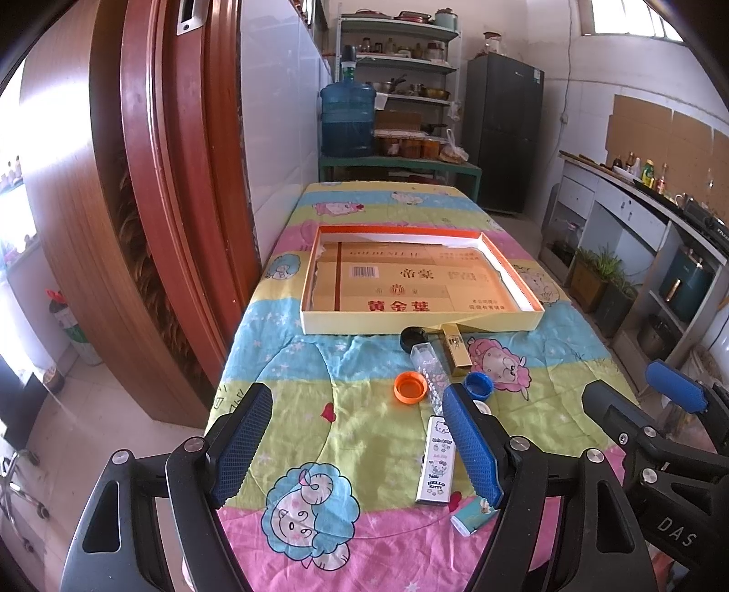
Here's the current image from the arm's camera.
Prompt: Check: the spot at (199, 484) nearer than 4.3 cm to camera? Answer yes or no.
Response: no

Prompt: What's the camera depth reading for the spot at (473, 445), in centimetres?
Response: 8

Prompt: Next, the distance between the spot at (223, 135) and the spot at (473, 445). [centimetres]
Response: 38

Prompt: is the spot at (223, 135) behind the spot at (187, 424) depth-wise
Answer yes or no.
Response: no

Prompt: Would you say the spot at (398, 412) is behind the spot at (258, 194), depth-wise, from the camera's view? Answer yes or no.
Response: no

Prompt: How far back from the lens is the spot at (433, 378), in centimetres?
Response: 25

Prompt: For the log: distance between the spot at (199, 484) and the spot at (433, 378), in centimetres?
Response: 22

